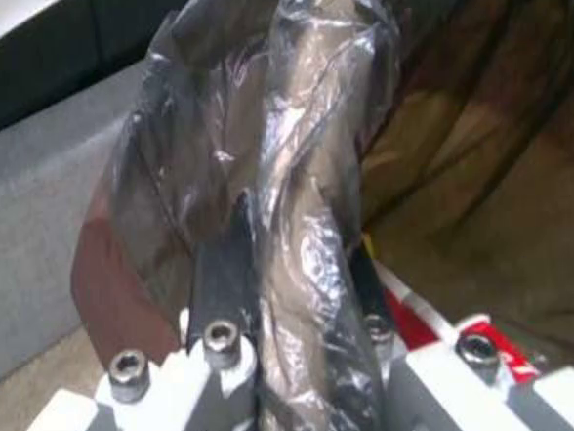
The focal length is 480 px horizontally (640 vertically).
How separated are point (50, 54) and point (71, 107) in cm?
3.9

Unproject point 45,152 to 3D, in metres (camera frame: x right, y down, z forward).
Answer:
(-0.175, -0.034, 0.330)

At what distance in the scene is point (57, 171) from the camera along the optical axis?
339 millimetres

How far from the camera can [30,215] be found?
1.109 ft

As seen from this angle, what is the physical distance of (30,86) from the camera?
316mm

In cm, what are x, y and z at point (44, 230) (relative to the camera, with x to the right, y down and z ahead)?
(-18.8, 0.8, 35.4)

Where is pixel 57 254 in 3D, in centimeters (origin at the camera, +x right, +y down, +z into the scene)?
(-18.7, 2.4, 37.4)

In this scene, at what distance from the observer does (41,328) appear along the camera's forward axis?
1.312ft

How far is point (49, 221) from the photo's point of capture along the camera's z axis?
0.354 m

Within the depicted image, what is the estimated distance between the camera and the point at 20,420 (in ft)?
1.272

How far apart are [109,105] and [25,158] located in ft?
0.238

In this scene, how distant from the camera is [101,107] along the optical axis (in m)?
0.361

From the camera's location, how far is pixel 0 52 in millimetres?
286

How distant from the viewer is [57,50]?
12.56 inches
